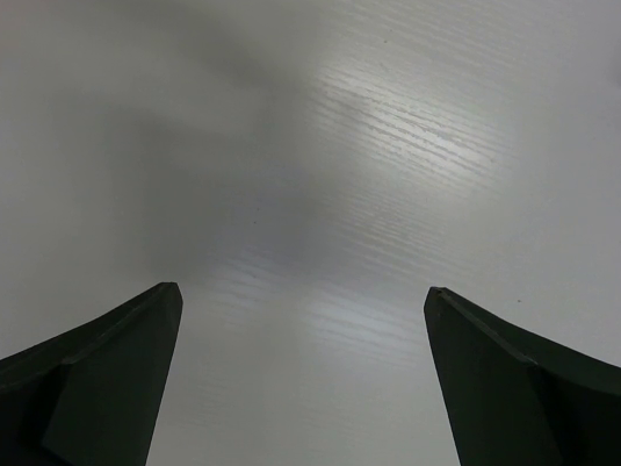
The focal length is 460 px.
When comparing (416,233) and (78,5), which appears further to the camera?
(416,233)

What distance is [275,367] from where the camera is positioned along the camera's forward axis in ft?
0.843

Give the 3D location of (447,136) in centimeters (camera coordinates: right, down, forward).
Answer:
(6.6, -4.6, 22.0)

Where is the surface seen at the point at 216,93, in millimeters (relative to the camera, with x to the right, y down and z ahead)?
(-43, -64, 209)

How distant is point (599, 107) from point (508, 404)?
0.618 ft

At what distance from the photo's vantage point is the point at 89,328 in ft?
0.337

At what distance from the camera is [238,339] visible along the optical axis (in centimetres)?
25.0

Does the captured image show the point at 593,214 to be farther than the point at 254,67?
Yes

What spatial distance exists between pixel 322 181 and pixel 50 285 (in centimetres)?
15.1

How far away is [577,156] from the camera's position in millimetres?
226

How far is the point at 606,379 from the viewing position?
0.242 feet

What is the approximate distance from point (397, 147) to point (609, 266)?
0.137 m

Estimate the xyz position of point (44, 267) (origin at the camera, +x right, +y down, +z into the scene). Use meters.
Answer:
(-0.137, 0.018, 0.232)

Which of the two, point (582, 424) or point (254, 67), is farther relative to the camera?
point (254, 67)

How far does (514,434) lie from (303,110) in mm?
164

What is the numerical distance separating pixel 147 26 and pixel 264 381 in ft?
0.627

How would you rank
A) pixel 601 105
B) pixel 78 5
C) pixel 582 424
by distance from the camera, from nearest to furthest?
pixel 582 424, pixel 78 5, pixel 601 105

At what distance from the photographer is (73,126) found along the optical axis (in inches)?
8.29

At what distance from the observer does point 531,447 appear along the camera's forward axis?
81 millimetres

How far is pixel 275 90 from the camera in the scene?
210 millimetres

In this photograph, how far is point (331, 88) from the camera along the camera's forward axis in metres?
0.211

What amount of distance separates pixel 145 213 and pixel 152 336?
0.376 ft

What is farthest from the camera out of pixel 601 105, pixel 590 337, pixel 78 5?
pixel 590 337
